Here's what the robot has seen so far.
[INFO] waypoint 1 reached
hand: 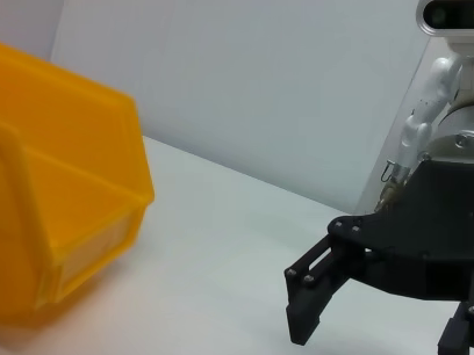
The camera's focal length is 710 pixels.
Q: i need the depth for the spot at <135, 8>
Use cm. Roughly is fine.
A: 83 centimeters.
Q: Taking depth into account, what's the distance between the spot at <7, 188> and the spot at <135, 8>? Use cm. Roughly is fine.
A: 50 centimeters.
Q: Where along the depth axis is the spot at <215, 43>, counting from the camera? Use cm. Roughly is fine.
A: 82 centimeters.
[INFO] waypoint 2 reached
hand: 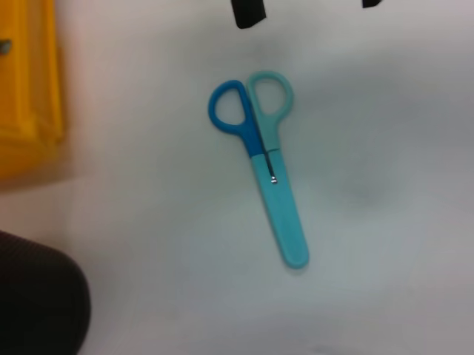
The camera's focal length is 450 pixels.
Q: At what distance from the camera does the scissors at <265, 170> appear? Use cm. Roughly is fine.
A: 27 centimeters.
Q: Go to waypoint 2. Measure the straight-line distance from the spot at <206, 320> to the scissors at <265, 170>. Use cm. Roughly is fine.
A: 9 centimeters.
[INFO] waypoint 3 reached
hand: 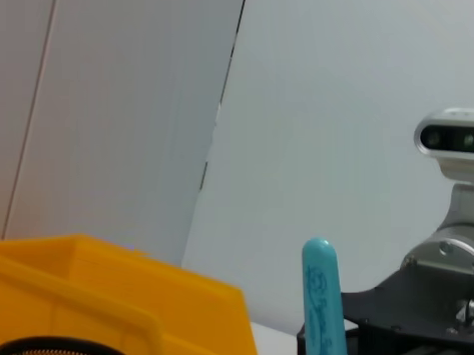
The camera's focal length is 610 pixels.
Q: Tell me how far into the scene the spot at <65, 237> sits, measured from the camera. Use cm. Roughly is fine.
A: 59 centimeters.
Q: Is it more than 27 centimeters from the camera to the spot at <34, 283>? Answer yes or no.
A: Yes.
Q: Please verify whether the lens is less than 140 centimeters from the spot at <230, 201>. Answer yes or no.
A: Yes.
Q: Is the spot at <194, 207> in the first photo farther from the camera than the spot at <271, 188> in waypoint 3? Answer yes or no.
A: No.
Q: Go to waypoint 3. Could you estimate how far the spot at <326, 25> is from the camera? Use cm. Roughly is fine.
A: 88 centimeters.
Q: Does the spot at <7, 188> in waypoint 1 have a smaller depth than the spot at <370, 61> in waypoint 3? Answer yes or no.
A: Yes.
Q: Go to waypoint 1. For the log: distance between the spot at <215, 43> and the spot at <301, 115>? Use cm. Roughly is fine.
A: 13 centimeters.
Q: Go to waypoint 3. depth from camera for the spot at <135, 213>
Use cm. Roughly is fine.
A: 78 centimeters.
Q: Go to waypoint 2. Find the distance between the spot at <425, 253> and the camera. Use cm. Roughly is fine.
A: 25 centimeters.
